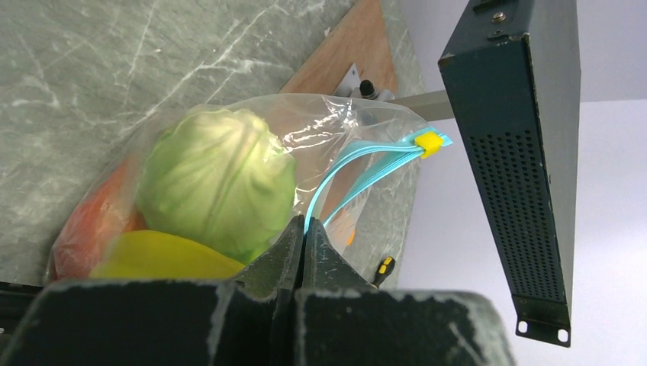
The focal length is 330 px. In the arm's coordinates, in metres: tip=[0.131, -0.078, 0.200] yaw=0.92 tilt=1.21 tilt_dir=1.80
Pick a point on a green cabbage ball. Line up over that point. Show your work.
Green cabbage ball: at (217, 183)
Going straight down, the gripper lands at: (164, 204)
Error right in the image ~ 0.022 m
Error up in the image ~ 0.013 m
Image right, in the arm's axes = (cos(yaw), sin(yaw)) = (cos(0.92), sin(0.92)) = (0.606, 0.796)
Image up, in the arm's axes = (-sin(yaw), cos(yaw)) = (-0.796, 0.606)
Move = error right * image right + error up * image up = 0.022 * (0.606, 0.796) + 0.013 * (-0.796, 0.606) = (0.003, 0.025) m
Target = tip + move = (0.131, -0.078) + (0.003, 0.025) = (0.134, -0.053) m
Length of the move = sqrt(0.003**2 + 0.025**2) = 0.025 m
Lined up before moving (within 0.02 m)? 0.025 >= 0.02, so no
